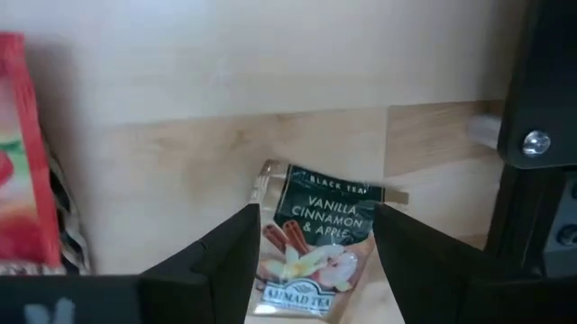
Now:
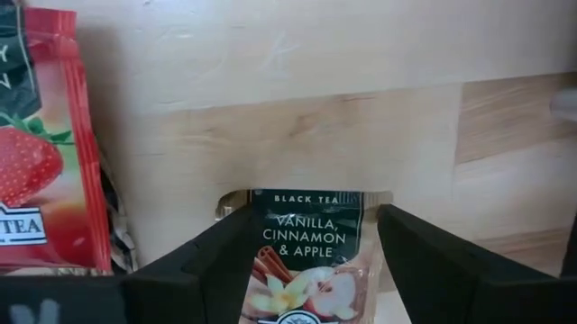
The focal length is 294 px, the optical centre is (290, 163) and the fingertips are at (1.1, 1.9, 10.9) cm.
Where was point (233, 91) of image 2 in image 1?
[179, 106]
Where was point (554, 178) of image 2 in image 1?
[471, 192]
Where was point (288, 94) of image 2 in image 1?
[229, 110]
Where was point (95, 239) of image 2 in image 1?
[45, 238]
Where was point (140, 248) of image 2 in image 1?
[93, 246]
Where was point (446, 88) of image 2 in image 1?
[374, 110]
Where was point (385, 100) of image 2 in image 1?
[319, 118]
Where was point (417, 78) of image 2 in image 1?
[349, 101]
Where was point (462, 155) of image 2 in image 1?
[390, 169]
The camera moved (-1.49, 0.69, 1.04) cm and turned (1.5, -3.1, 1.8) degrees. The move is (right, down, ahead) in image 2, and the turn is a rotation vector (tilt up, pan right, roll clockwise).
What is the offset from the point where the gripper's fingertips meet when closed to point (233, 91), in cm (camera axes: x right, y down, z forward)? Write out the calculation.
In image 1: (179, 106)
Lens distortion: small
Without the rotation = (179, 106) rotated by (-1.5, 3.1, -1.8) degrees = (196, 118)
Shift in x = 196 - 233 = -37 px
Pixels from centre = 196 - 290 = -94 px
Depth = (focal length · move right - pixels from centre · move ahead) / shift = (294 · (-1.49) - (-94) · 1.04) / (-37) = (-438.06 - (-97.76)) / (-37) = -340.3 / (-37) = 9.2 cm
Right of the camera = (x - centre x) · depth / focal length = (233 - 290) · 9.2 / 294 = -1.8 cm
Down from the camera = (y - centre y) · depth / focal length = (91 - 163) · 9.2 / 294 = -2.3 cm
Offset = (right, down, depth) - fingertips = (-1.8, -2.3, 9.2) - (1.1, 1.9, 10.9) = (-2.9, -4.2, -1.7) cm
Would closing now pinch that exact spot? no
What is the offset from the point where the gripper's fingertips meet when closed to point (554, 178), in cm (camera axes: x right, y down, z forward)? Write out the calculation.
In image 1: (471, 192)
Lens distortion: small
Without the rotation = (471, 192) rotated by (-1.5, 3.1, -1.8) degrees = (495, 195)
Shift in x = 495 - 554 = -59 px
Pixels from centre = 495 - 290 = 205 px
Depth = (focal length · move right - pixels from centre · move ahead) / shift = (294 · (-1.49) - 205 · 1.04) / (-59) = (-438.06 - 213.2) / (-59) = -651.26 / (-59) = 11.0 cm
Right of the camera = (x - centre x) · depth / focal length = (554 - 290) · 11.0 / 294 = 9.9 cm
Down from the camera = (y - centre y) · depth / focal length = (178 - 163) · 11.0 / 294 = 0.6 cm
Offset = (right, down, depth) - fingertips = (9.9, 0.6, 11.0) - (1.1, 1.9, 10.9) = (8.8, -1.3, 0.1) cm
Would closing now pinch that exact spot? no
